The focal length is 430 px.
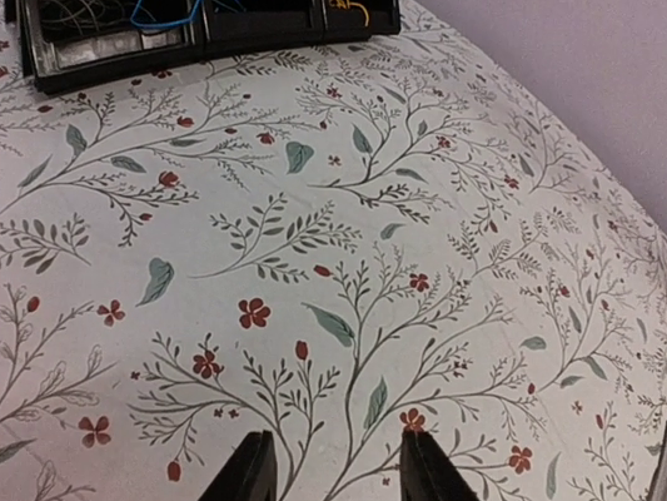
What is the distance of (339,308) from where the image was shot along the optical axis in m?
0.224

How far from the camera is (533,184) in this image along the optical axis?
38.6 centimetres

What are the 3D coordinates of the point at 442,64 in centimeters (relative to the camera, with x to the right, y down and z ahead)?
(13.3, -22.6, 47.6)

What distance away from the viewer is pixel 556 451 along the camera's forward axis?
217mm

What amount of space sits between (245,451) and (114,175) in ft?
0.622

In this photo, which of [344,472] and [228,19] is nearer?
[344,472]

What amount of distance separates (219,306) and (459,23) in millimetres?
653

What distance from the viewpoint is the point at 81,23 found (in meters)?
0.276

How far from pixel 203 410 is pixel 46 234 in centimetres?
11.7

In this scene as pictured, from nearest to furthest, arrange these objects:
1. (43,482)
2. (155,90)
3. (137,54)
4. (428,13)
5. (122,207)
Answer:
(43,482)
(122,207)
(137,54)
(155,90)
(428,13)

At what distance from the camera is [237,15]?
0.283 m

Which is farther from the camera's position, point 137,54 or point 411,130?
point 411,130

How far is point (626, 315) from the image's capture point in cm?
32.7

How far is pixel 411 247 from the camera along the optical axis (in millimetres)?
270

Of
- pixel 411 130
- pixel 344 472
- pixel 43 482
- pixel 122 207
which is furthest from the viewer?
pixel 411 130

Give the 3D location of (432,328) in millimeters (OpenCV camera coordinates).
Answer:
(56, 45, 238)

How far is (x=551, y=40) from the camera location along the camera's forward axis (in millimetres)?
538

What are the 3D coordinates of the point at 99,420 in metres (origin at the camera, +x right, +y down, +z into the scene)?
(-0.095, 0.070, 0.148)

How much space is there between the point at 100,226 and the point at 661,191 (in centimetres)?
69.4

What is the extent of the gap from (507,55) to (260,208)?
1.837 ft

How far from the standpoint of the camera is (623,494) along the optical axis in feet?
0.698

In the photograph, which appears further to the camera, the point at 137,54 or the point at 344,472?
the point at 137,54

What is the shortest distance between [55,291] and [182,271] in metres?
0.064
